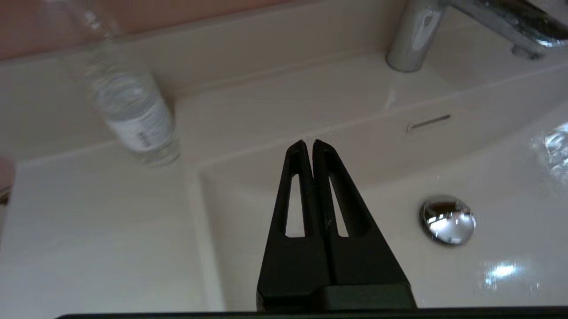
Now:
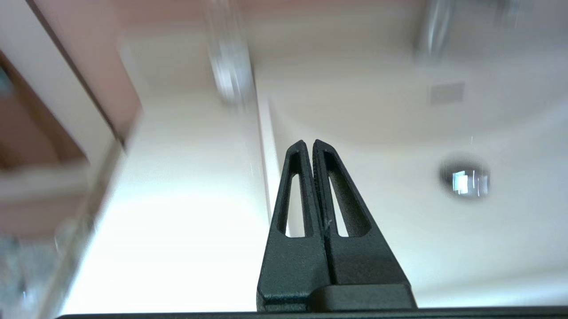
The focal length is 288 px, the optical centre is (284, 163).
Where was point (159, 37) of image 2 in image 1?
[6, 88]
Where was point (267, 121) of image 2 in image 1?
[199, 215]
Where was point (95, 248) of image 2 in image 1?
out of view
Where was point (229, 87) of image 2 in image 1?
[139, 146]
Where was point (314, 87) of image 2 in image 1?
[257, 143]
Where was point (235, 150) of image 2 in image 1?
[164, 239]
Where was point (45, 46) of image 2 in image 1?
out of view
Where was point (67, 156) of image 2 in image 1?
out of view
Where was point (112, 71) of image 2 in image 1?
out of view
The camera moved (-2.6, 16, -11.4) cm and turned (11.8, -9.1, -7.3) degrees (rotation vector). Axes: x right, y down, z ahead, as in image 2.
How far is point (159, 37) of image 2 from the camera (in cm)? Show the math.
In image 1: (6, 88)
Lens distortion: small
With the camera's turn undone = (6, 88) rotated by (-11.8, 9.1, 7.3) degrees = (97, 128)
Parallax in y = 128 - 37 = 91 px
Pixels from centre = 128 - 163 = -35 px
Depth = (focal length × move down - pixels from centre × move ahead) / parallax = (288 × 16 - (-35) × (-11.4)) / 91 = (4608 - 399) / 91 = 4209 / 91 = 46.3 cm
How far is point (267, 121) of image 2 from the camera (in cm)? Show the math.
In image 1: (199, 215)
Lens distortion: small
With the camera's turn undone = (199, 215) rotated by (-11.8, 9.1, 7.3) degrees = (234, 267)
Parallax in y = 267 - 121 = 146 px
Pixels from centre = 267 - 163 = 104 px
Depth = (focal length × move down - pixels from centre × move ahead) / parallax = (288 × 16 - 104 × (-11.4)) / 146 = (4608 - (-1185.6)) / 146 = 5793.6 / 146 = 39.7 cm
